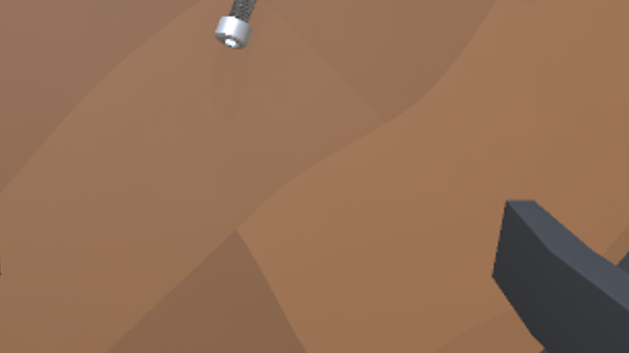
Distance of point (91, 241) from the lens? Its depth is about 17.8cm.
please estimate depth for point (533, 60) Its depth is about 20.0cm.
How far is point (488, 216) from me, looking through this camera? It's roughly 19.3cm from the lens.
What's the camera depth reading for point (316, 15)? That's 19.3cm.
